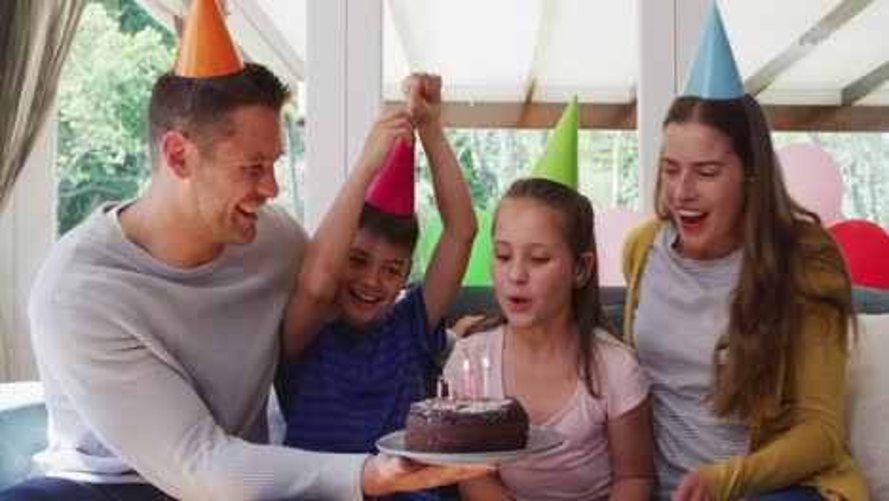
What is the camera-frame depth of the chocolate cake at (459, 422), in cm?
150.4
